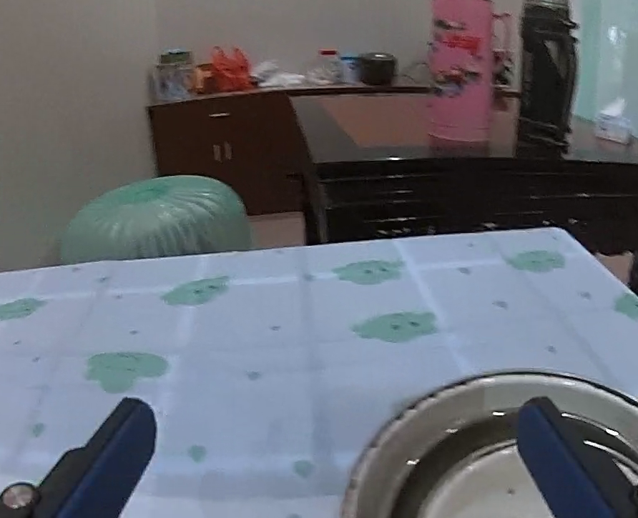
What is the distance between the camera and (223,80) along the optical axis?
245.1 centimetres

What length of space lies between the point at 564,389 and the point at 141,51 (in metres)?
2.563

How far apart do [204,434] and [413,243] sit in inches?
11.93

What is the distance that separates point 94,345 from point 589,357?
15.62 inches

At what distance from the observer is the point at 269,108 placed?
239.3 cm

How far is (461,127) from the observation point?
31.23 inches

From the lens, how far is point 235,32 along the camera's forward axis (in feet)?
8.064

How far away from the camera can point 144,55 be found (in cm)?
216.2

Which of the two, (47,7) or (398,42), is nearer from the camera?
(47,7)

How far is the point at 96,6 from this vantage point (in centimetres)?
146.1

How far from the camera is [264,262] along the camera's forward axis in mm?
447

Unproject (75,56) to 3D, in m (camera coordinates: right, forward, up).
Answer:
(-0.914, 1.327, 0.767)

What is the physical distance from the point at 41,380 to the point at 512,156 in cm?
75.8

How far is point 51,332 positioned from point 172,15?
2658 mm

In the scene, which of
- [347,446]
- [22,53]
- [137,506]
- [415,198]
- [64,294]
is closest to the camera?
[137,506]

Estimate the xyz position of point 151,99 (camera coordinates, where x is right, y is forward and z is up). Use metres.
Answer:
(-0.995, 2.341, 0.950)

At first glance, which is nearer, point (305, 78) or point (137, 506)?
point (137, 506)

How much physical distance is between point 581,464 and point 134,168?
7.437ft

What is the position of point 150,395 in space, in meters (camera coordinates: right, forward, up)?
(-0.118, 0.279, -0.094)

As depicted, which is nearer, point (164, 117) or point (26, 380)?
point (26, 380)

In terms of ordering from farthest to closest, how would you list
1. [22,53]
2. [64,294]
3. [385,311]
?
[22,53] → [64,294] → [385,311]

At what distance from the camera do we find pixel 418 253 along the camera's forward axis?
0.446 m

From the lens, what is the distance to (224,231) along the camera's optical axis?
43.89 inches
